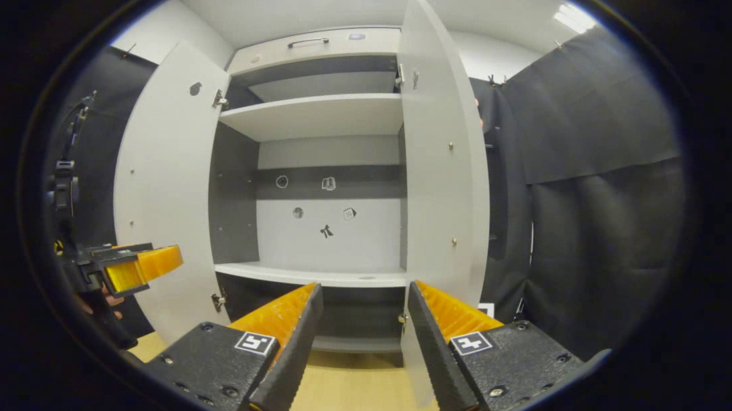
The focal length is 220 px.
Estimate the distance that separates the surface at x=404, y=91 and the surface at x=242, y=294. A rough figure will do.
About 66 cm.

does the surface at x=223, y=201 sit further than 80 cm away from the lens
No.

How far does the camera sit from the surface at x=393, y=168? A rough figure will do.
About 64 cm.

Depth reading at the surface at x=507, y=175? A rough figure will do.
About 80 cm.

What's the depth of the surface at x=242, y=294 in this frame? A rough figure will do.
About 46 cm.

In this picture, how far from the camera is the surface at x=404, y=91? A rough figure will do.
About 35 cm.

